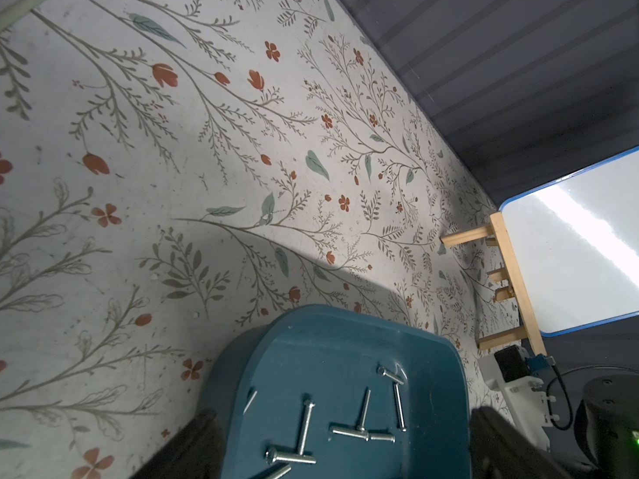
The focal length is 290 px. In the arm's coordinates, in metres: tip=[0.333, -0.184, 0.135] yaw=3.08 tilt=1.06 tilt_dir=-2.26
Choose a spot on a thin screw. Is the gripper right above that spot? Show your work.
Thin screw: at (310, 404)
Going straight down, the gripper lands at: (204, 395)
Offset right in the picture ≈ 0.079 m
Offset up in the picture ≈ -0.011 m
Picture right, in the arm's axes = (cos(yaw), sin(yaw)) = (cos(3.08), sin(3.08)) = (-0.998, 0.062)
Picture up, in the arm's axes = (-sin(yaw), cos(yaw)) = (-0.062, -0.998)
Move = offset right * picture right + offset up * picture up = 0.079 * (-0.998, 0.062) + (-0.011) * (-0.062, -0.998) = (-0.078, 0.016) m
New position = tip + move = (0.333, -0.184) + (-0.078, 0.016) = (0.255, -0.168) m
Distance to move = sqrt((-0.078)^2 + 0.016^2) = 0.080 m
Lined up (within 0.02 m)? 0.080 >= 0.02, so no
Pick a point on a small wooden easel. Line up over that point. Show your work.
Small wooden easel: at (507, 275)
Going straight down, the gripper lands at: (204, 395)
Offset right in the picture ≈ 0.372 m
Offset up in the picture ≈ 0.123 m
Picture right, in the arm's axes = (cos(yaw), sin(yaw)) = (cos(3.08), sin(3.08)) = (-0.998, 0.062)
Picture up, in the arm's axes = (-sin(yaw), cos(yaw)) = (-0.062, -0.998)
Move = offset right * picture right + offset up * picture up = 0.372 * (-0.998, 0.062) + 0.123 * (-0.062, -0.998) = (-0.379, -0.100) m
New position = tip + move = (0.333, -0.184) + (-0.379, -0.100) = (-0.046, -0.284) m
Distance to move = sqrt((-0.379)^2 + (-0.100)^2) = 0.392 m
Already lined up (within 0.02 m)? 0.392 >= 0.02, so no
